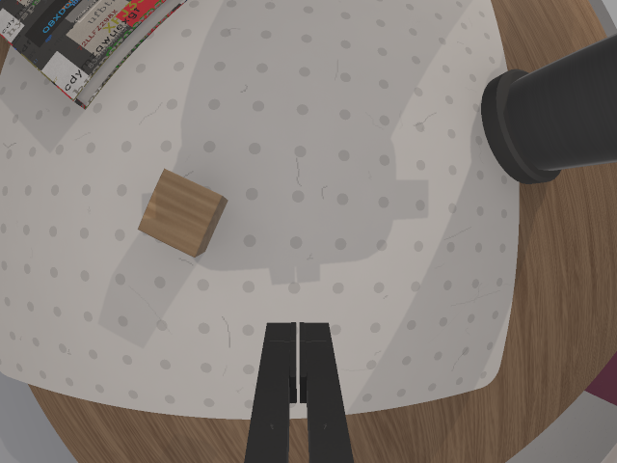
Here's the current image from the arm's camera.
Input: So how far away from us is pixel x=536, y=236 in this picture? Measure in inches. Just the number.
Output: 7.8
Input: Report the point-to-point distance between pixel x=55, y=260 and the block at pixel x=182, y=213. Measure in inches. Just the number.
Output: 4.0
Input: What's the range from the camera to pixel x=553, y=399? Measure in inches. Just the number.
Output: 8.5
